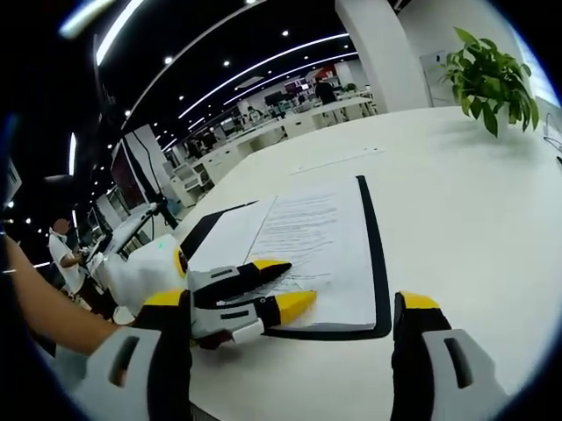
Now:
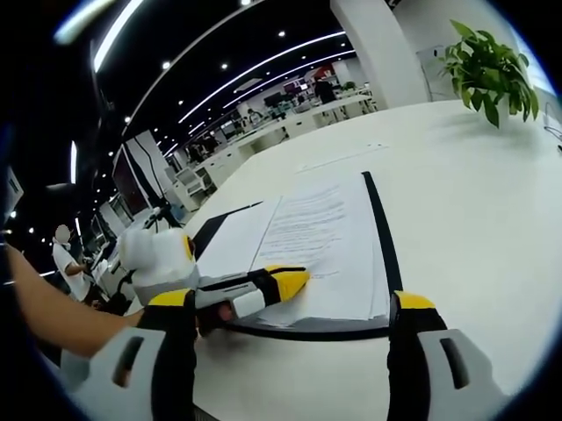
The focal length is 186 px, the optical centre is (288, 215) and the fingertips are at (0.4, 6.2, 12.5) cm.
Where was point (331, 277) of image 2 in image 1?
[322, 278]
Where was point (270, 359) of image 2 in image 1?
[266, 356]
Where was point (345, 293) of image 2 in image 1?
[335, 294]
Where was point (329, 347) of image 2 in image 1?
[326, 347]
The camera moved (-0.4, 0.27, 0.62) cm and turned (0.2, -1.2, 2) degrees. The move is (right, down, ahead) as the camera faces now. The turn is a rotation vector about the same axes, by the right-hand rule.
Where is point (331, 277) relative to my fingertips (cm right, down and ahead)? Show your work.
Same point in image 1: (322, 278)
Lens distortion: small
With the camera's turn undone = (322, 278) rotated by (-0.2, 1.2, -2) degrees = (328, 278)
Disparity in x = 328 - 331 = -3 px, too small to triangulate
Depth by eye ≈ 19.3 cm
Right of the camera ≈ 4.8 cm
Down from the camera ≈ 6.9 cm
Offset = (right, down, depth) - fingertips = (4.8, 6.9, 19.3) - (0.4, 6.2, 12.5) = (4.4, 0.7, 6.8) cm
Would closing now pinch that exact spot? no
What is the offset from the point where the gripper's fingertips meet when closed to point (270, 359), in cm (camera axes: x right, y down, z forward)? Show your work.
Same point in image 1: (266, 356)
Lens distortion: too large to triangulate
Depth by eye ≈ 14.8 cm
Right of the camera ≈ -1.9 cm
Down from the camera ≈ 14.8 cm
Offset = (right, down, depth) - fingertips = (-1.9, 14.8, 14.8) - (0.4, 6.2, 12.5) = (-2.3, 8.6, 2.3) cm
Would closing now pinch that exact spot? no
